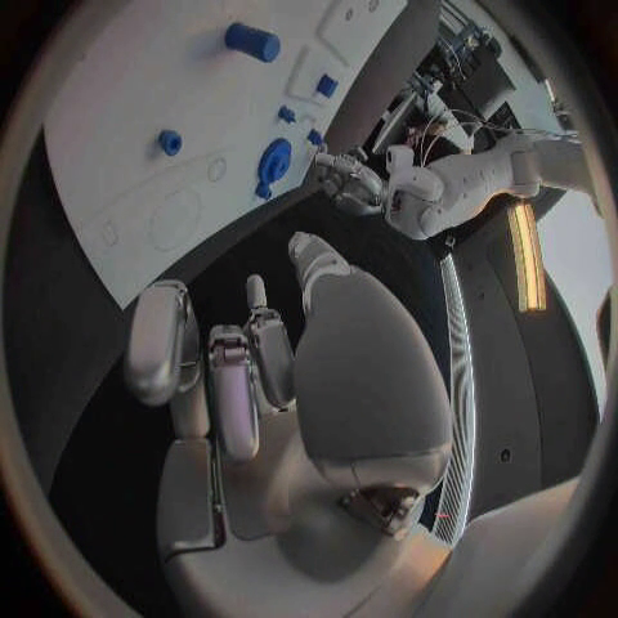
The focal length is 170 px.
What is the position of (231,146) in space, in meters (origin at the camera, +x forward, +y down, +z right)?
(0.145, -0.138, -0.076)

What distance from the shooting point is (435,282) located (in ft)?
5.855

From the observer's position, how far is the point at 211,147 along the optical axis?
12.6 cm

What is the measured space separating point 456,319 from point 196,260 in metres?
2.280

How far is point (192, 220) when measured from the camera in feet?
0.558

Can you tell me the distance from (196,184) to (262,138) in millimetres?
94

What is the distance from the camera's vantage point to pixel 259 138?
16.9 centimetres

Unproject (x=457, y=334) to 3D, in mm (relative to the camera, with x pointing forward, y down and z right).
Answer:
(1408, 217, 1629)

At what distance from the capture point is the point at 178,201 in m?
0.134

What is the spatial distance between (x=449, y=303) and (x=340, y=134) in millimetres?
2215

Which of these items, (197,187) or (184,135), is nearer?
(184,135)

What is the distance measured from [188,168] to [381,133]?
5.499 ft

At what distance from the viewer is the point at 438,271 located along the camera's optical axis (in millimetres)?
2019

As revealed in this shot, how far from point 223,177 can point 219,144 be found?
0.039m

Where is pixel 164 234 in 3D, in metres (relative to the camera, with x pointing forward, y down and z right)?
(0.143, -0.062, -0.147)

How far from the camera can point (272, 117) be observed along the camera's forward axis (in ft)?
0.516

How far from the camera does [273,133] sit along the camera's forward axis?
0.181 metres

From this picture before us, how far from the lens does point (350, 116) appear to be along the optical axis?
11.85 inches

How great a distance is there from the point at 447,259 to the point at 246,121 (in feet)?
10.165
